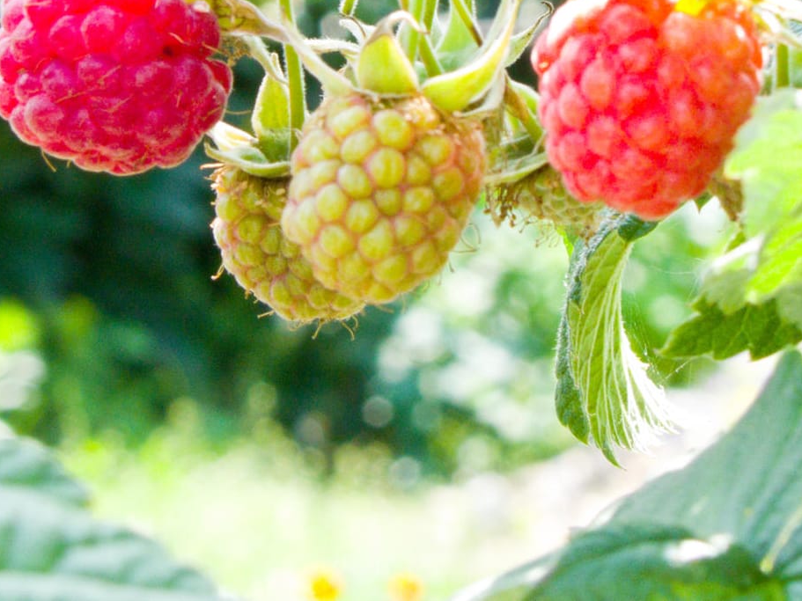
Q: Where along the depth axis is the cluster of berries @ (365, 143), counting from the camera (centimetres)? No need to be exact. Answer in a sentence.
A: From the lens, the cluster of berries @ (365, 143) is about 18 centimetres away.
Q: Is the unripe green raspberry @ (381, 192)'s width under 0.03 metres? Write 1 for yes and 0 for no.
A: 1
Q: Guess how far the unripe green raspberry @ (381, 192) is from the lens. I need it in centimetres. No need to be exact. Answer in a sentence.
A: From the viewpoint of this photo, the unripe green raspberry @ (381, 192) is 18 centimetres away.
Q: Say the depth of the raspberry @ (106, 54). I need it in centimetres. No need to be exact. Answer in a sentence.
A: The camera sees the raspberry @ (106, 54) at a depth of 19 centimetres.
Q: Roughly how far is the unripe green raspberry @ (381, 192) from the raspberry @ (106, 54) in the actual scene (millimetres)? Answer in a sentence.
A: The actual distance between the unripe green raspberry @ (381, 192) and the raspberry @ (106, 54) is close to 29 millimetres.
